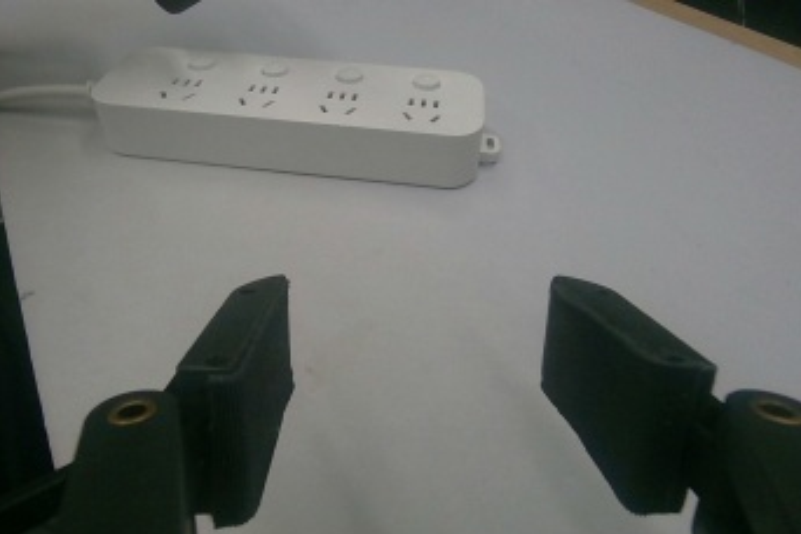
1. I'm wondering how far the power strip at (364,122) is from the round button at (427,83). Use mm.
52 millimetres
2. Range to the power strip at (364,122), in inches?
9.6 inches
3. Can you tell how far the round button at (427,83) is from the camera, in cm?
27.1 centimetres
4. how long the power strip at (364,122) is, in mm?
198 millimetres
